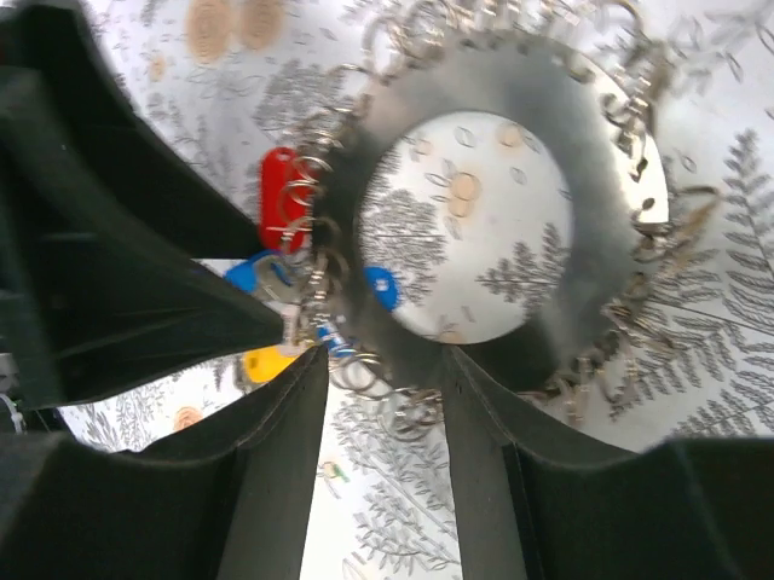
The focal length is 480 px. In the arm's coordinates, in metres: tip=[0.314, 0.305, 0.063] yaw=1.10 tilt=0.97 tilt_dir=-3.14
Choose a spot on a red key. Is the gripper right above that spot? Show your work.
Red key: at (278, 172)
Spot straight below the gripper: (447, 339)
Offset right in the image ≈ -0.081 m
Offset up in the image ≈ 0.072 m
Image right, in the arm's axes = (cos(yaw), sin(yaw)) = (cos(1.10), sin(1.10)) = (0.454, 0.891)
Image up, in the arm's axes = (-sin(yaw), cos(yaw)) = (-0.891, 0.454)
Move = offset right × image right + offset up × image up = -0.081 × (0.454, 0.891) + 0.072 × (-0.891, 0.454) = (-0.101, -0.039) m
Target = tip + move = (0.314, 0.305) + (-0.101, -0.039) = (0.213, 0.266) m
Length of the move = √((-0.101)² + (-0.039)²) = 0.108 m
Lined up (within 0.02 m)? 0.108 ≥ 0.02, so no
